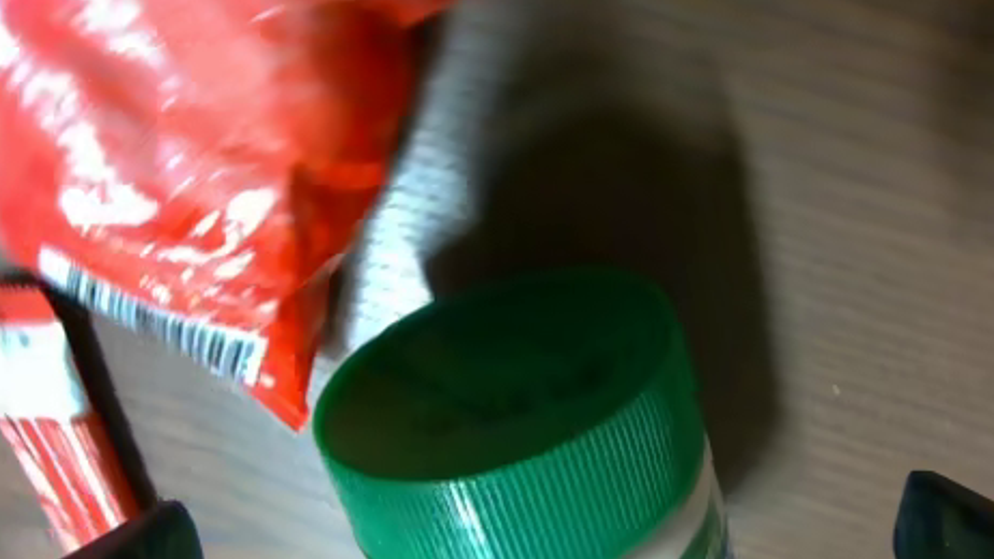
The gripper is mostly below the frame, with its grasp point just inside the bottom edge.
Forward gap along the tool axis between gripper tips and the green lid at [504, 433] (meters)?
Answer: 0.014
